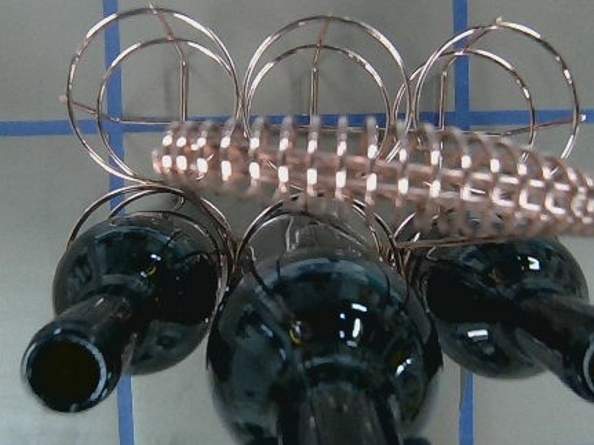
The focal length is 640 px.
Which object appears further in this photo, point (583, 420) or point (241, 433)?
point (583, 420)

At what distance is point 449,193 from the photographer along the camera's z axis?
0.12 meters

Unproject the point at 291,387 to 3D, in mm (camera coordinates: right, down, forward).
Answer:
(-1, 43, 165)

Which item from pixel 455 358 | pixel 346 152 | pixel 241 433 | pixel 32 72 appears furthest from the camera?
pixel 32 72

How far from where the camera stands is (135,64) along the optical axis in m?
0.43

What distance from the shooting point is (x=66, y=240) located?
43.3 cm

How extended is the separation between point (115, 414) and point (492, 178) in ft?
1.27

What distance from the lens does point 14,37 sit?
42.7 centimetres

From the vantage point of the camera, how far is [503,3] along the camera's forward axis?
437 millimetres

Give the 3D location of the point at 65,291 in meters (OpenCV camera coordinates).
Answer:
(-0.098, 0.029, 0.269)

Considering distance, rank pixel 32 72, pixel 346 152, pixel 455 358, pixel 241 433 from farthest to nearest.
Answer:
pixel 32 72
pixel 455 358
pixel 241 433
pixel 346 152

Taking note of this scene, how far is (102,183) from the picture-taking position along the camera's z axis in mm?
433

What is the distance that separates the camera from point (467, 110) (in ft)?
1.44

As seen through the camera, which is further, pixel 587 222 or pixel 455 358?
pixel 455 358

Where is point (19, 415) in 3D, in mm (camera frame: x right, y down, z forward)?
(-191, 133, 436)

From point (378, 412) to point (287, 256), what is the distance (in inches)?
2.61

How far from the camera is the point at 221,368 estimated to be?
7.58 inches

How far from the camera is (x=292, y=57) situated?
1.421ft

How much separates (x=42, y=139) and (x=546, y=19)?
1.155ft

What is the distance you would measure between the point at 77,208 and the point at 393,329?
0.31 m

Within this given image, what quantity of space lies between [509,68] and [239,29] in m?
0.18

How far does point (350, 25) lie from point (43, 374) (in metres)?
0.32

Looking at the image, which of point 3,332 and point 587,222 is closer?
point 587,222
